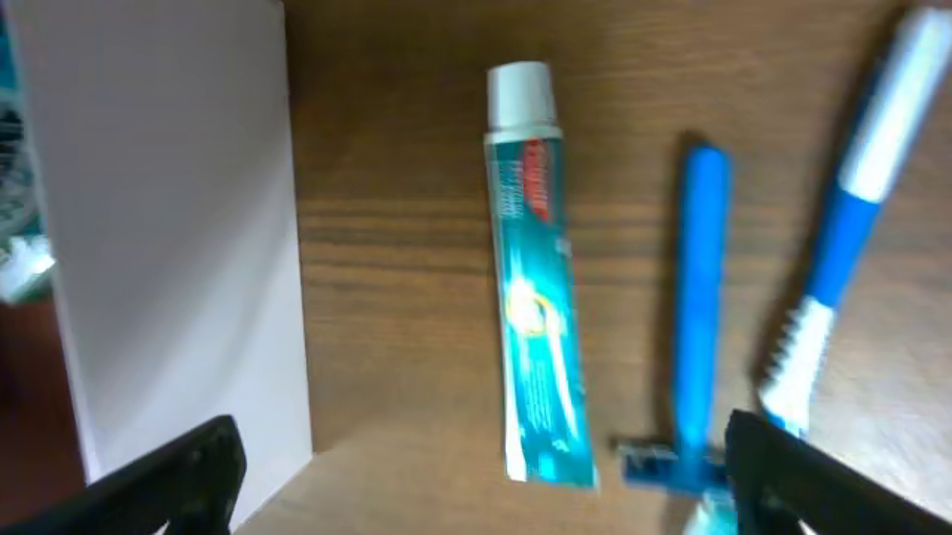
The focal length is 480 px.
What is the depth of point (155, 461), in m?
0.073
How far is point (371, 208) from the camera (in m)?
0.190
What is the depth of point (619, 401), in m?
0.176
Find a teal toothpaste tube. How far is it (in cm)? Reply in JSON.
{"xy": [534, 314], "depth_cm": 16.0}
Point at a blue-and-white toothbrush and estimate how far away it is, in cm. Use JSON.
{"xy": [856, 223], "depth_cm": 13.6}
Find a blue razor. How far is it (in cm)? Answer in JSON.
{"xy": [698, 314], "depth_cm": 15.1}
